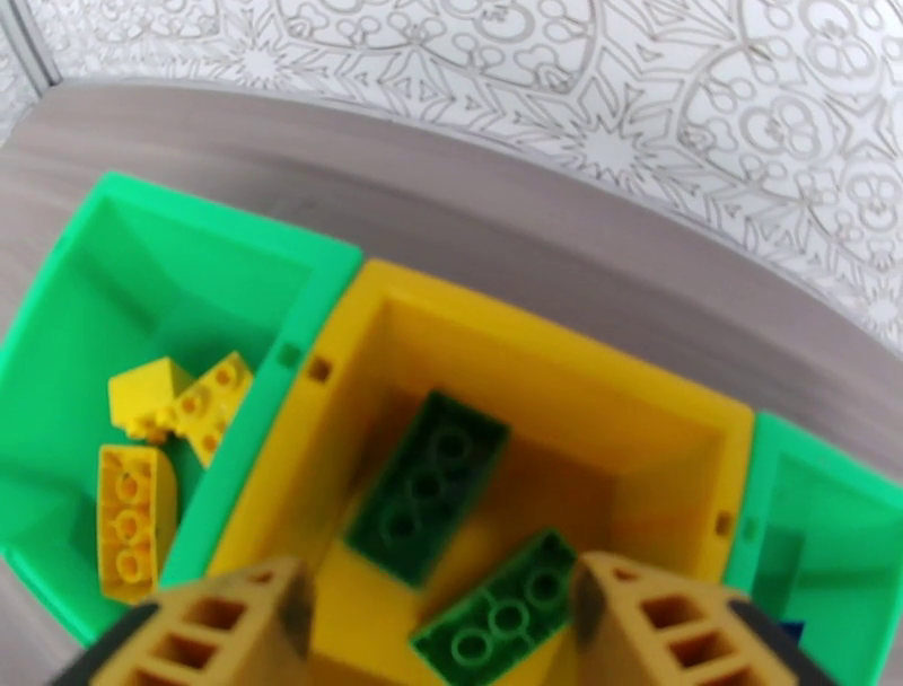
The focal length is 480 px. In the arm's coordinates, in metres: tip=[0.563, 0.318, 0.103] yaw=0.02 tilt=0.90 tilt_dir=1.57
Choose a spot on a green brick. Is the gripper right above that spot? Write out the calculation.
Green brick: at (498, 615)
Where the gripper would land: (449, 566)
Gap right in the picture ≈ 0.016 m
Gap up in the picture ≈ -0.017 m
Picture right, in the arm's axes = (cos(yaw), sin(yaw)) = (cos(0.02), sin(0.02)) = (1.000, 0.020)
Picture up, in the arm's axes = (-sin(yaw), cos(yaw)) = (-0.020, 1.000)
Move = gap right · picture right + gap up · picture up = 0.016 · (1.000, 0.020) + (-0.017) · (-0.020, 1.000) = (0.016, -0.017) m
Target = tip + move = (0.563, 0.318) + (0.016, -0.017) = (0.579, 0.301) m
Length of the move = √(0.016² + (-0.017)²) = 0.023 m
Lined up (within 0.02 m)? 0.023 ≥ 0.02, so no
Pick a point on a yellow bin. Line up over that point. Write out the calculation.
Yellow bin: at (541, 326)
Where the gripper would land: (449, 566)
Gap right in the picture ≈ 0.022 m
Gap up in the picture ≈ 0.061 m
Picture right, in the arm's axes = (cos(yaw), sin(yaw)) = (cos(0.02), sin(0.02)) = (1.000, 0.020)
Picture up, in the arm's axes = (-sin(yaw), cos(yaw)) = (-0.020, 1.000)
Move = gap right · picture right + gap up · picture up = 0.022 · (1.000, 0.020) + 0.061 · (-0.020, 1.000) = (0.021, 0.061) m
Target = tip + move = (0.563, 0.318) + (0.021, 0.061) = (0.584, 0.379) m
Length of the move = √(0.021² + 0.061²) = 0.065 m
Lined up before the move (within 0.02 m)? 0.065 ≥ 0.02, so no
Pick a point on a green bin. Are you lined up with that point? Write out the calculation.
Green bin: at (226, 220)
Where the gripper would land: (449, 566)
Gap right in the picture ≈ -0.069 m
Gap up in the picture ≈ 0.095 m
Picture right, in the arm's axes = (cos(yaw), sin(yaw)) = (cos(0.02), sin(0.02)) = (1.000, 0.020)
Picture up, in the arm's axes = (-sin(yaw), cos(yaw)) = (-0.020, 1.000)
Move = gap right · picture right + gap up · picture up = -0.069 · (1.000, 0.020) + 0.095 · (-0.020, 1.000) = (-0.071, 0.094) m
Target = tip + move = (0.563, 0.318) + (-0.071, 0.094) = (0.492, 0.412) m
Length of the move = √((-0.071)² + 0.094²) = 0.118 m
Lined up (within 0.02 m)? 0.118 ≥ 0.02, so no
